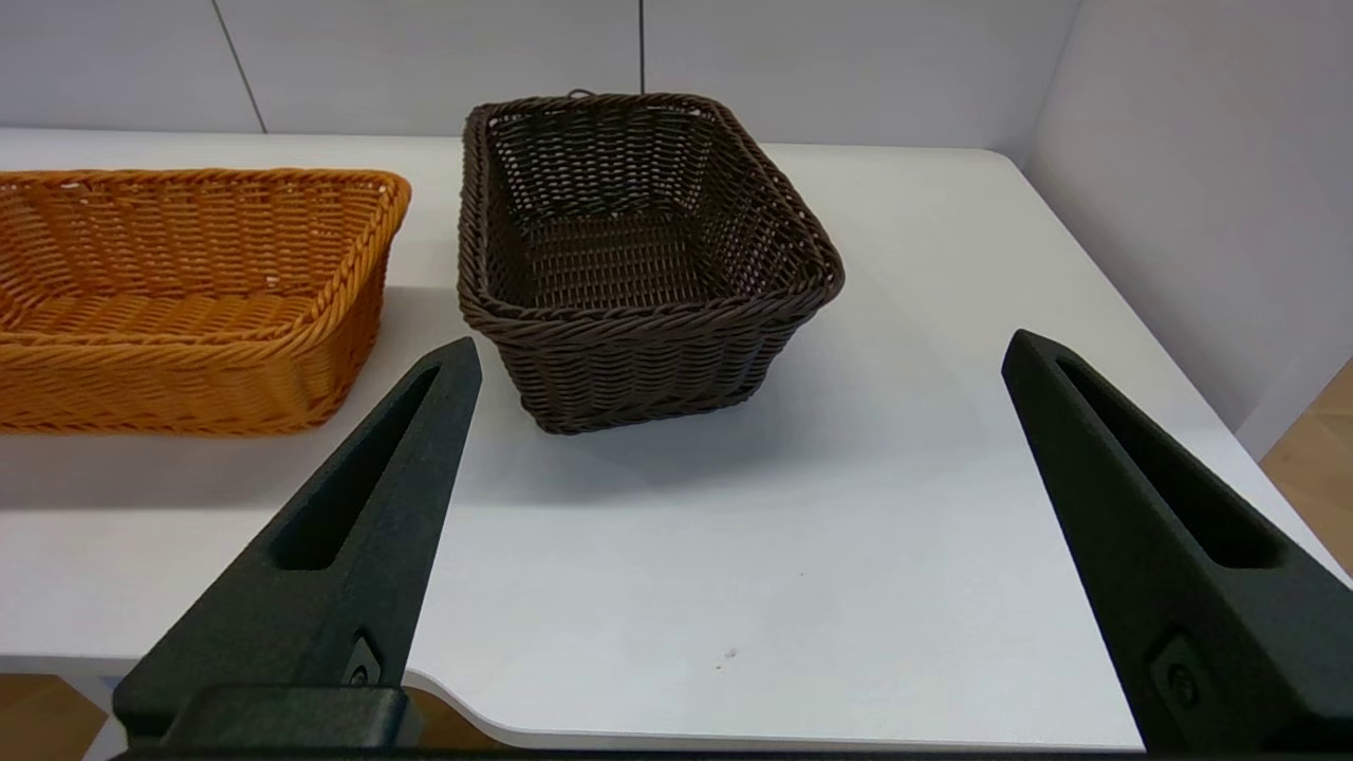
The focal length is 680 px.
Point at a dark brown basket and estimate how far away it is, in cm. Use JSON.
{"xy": [650, 262], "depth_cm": 52.6}
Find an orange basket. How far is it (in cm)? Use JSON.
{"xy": [195, 278], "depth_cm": 47.4}
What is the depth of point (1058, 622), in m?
0.30
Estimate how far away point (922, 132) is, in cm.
71.4
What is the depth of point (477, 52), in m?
0.66
